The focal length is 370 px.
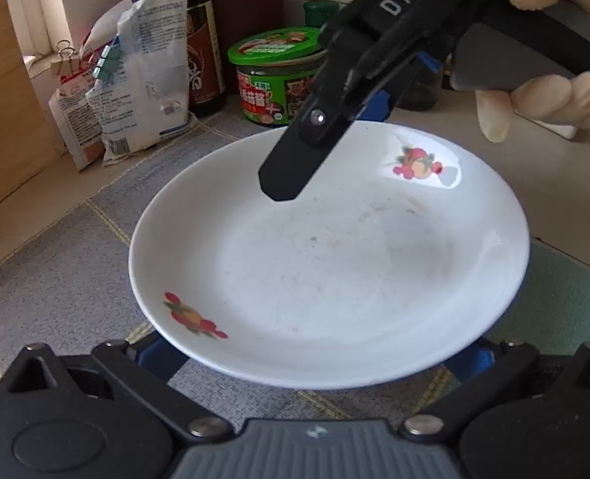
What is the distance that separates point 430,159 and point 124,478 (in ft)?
0.611

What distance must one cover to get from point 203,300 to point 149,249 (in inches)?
1.25

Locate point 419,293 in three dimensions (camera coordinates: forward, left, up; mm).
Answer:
(146, -51, -23)

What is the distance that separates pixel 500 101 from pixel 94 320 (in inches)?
10.77

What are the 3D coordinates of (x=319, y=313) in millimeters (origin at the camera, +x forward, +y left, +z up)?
(147, -10, -30)

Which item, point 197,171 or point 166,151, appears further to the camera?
point 166,151

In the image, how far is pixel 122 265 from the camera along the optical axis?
0.249m

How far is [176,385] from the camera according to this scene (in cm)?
18.6

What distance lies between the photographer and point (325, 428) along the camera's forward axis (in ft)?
0.201

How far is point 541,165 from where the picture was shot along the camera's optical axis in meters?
0.301

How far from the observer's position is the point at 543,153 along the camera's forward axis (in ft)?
1.033

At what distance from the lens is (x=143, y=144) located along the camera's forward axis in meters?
0.346

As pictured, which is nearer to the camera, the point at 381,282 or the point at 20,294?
the point at 381,282

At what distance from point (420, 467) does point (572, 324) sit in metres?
0.209

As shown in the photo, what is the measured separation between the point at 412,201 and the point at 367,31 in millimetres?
106

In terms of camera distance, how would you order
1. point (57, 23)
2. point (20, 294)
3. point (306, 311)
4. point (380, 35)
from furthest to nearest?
point (57, 23), point (20, 294), point (306, 311), point (380, 35)

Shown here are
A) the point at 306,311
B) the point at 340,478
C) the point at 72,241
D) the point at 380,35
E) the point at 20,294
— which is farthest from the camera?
the point at 72,241

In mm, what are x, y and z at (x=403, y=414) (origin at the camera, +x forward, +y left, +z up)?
(166, -54, -90)

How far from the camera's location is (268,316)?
5.85 inches

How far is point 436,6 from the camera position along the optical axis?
0.093 metres

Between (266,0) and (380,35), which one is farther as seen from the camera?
(266,0)

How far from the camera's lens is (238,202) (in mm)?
193

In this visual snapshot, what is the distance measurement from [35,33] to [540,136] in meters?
0.655
